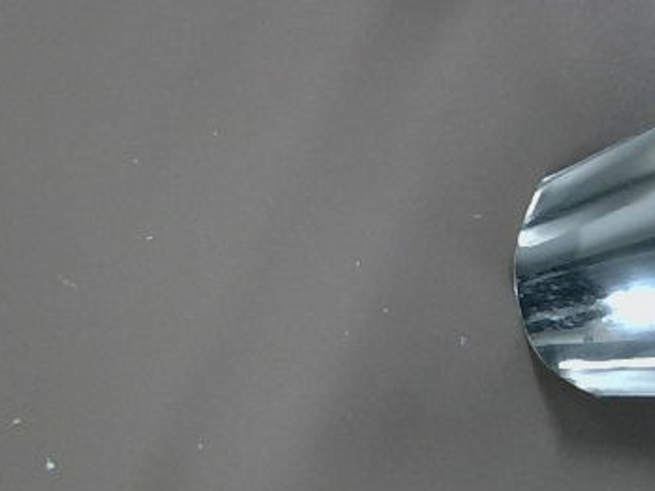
depth at the spot at pixel (633, 81) (centimetres)	30
distance camera to the spot at pixel (629, 32) (centimetres)	31
depth gap the spot at pixel (392, 8) vs the spot at pixel (537, 429) (centimetres)	5
the spot at pixel (561, 294) → the spot at pixel (633, 81) length (centimetres)	8
lens-to-spot at pixel (561, 294) distance (centimetres)	28
depth to the spot at pixel (170, 309) (centimetres)	31
estimated 3D distance, the spot at pixel (537, 429) to the spot at pixel (170, 426) (centimetres)	12
